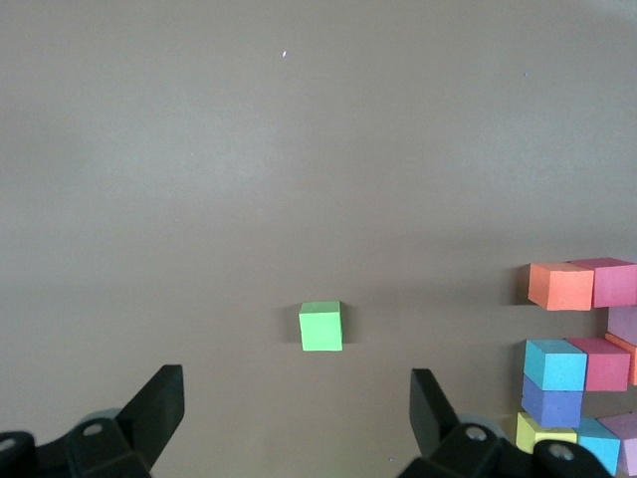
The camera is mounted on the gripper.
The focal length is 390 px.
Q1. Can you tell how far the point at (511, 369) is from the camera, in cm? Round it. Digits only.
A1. 64

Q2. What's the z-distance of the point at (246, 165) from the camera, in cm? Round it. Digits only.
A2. 60

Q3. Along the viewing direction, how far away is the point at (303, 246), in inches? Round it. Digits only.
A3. 24

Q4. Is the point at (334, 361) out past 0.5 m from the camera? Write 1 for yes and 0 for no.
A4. 1

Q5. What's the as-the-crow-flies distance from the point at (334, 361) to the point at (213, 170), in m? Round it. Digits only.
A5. 0.37

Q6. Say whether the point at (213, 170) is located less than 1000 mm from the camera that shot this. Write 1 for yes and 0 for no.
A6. 1

